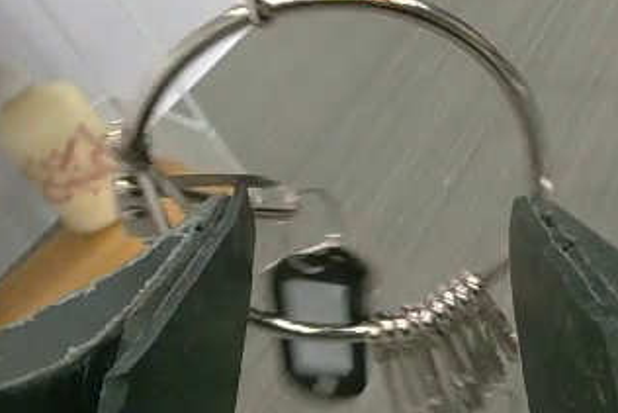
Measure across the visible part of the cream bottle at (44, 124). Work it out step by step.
True size ≈ 7.2 cm
Endpoints: (9, 154), (81, 95)
Size in the image = √((81 − 9)² + (154 − 95)²) = 93 px
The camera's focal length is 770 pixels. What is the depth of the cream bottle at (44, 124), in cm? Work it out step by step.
Depth = focal length × true size / size in the image = 770 × 7.2 / 93 = 59.6 cm
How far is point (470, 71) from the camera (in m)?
0.640
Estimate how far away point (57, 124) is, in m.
0.608
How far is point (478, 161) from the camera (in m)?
0.539
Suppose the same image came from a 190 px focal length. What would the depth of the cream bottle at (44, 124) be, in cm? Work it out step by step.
Depth = focal length × true size / size in the image = 190 × 7.2 / 93 = 14.7 cm
